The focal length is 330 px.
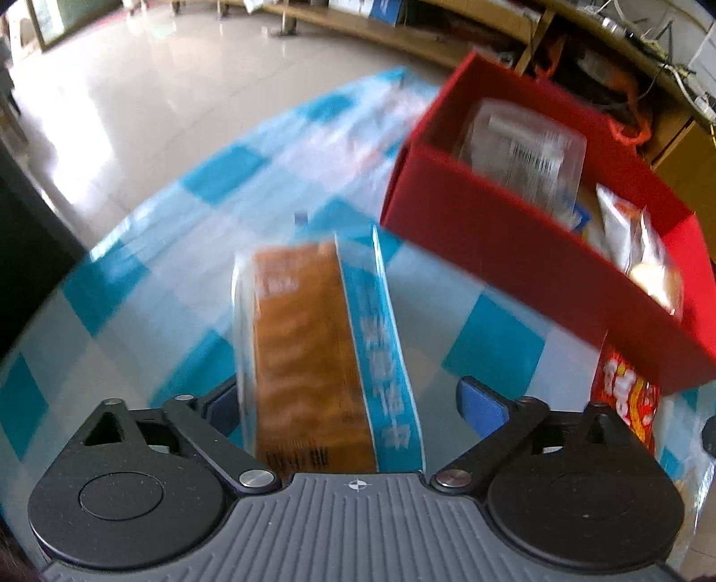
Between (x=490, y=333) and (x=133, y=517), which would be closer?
(x=133, y=517)

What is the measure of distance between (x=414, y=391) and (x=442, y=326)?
0.041m

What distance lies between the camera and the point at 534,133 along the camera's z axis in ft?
0.636

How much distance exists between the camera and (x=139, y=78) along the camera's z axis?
0.690m

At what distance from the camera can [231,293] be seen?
174 mm

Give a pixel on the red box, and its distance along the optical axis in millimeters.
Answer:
(515,251), 162 millimeters

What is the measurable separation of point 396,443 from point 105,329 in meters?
0.171

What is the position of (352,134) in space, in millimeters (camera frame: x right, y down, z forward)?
(-3, -131, 239)

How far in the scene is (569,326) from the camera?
0.614 feet

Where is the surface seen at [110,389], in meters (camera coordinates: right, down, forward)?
(-0.137, 0.048, 0.144)

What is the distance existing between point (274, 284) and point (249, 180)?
0.348 ft

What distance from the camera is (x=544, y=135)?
0.193 metres

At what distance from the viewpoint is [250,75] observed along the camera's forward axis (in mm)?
698

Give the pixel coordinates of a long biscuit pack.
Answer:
(313, 349)

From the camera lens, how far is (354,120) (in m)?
0.247

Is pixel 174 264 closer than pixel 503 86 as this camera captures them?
Yes

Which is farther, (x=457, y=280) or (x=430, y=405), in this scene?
(x=457, y=280)

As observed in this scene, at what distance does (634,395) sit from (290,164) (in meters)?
0.293

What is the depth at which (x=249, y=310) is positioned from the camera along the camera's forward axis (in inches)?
5.41
